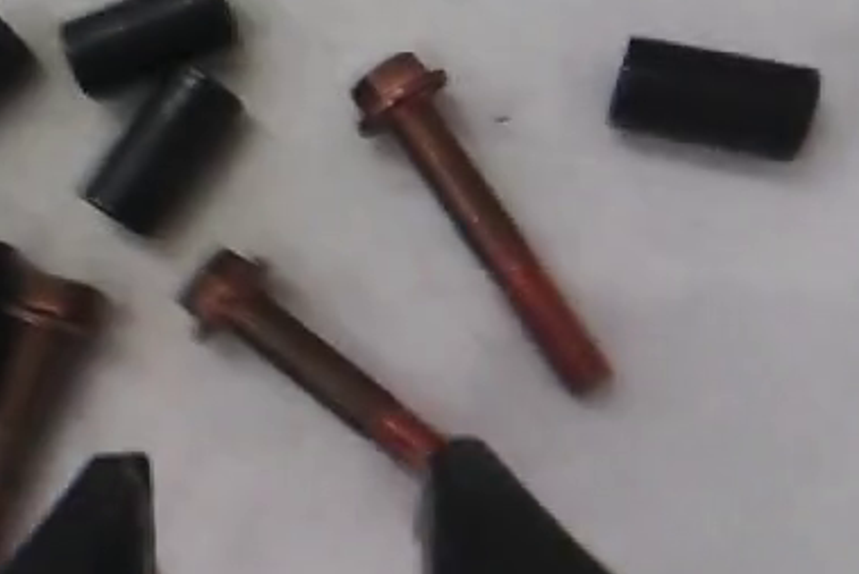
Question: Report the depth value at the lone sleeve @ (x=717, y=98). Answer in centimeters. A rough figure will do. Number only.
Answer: 19

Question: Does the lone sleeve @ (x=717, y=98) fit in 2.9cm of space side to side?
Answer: yes

